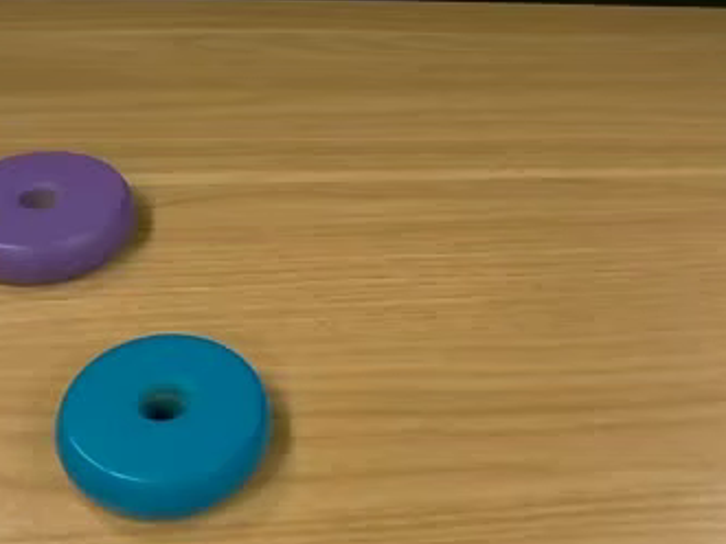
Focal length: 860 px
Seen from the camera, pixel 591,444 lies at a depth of 30.1 centimetres.
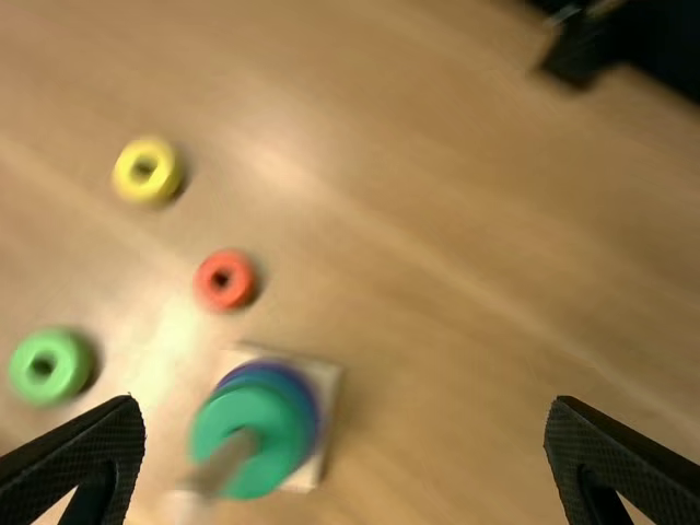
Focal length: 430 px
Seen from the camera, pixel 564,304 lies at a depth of 33.0 centimetres.
